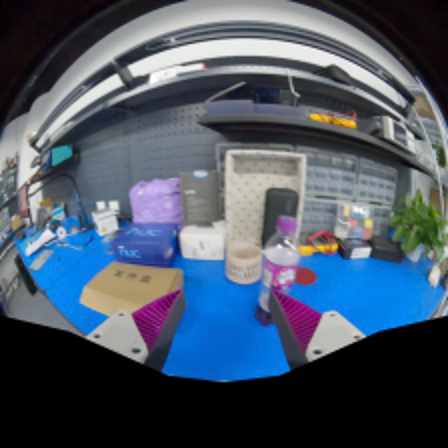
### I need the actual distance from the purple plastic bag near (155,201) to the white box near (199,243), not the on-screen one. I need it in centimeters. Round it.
24

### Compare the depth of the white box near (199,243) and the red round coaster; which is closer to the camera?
red round coaster

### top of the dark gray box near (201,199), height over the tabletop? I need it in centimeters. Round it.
27

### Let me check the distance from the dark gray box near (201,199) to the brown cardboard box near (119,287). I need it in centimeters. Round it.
40

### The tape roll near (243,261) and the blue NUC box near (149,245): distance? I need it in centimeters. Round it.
27

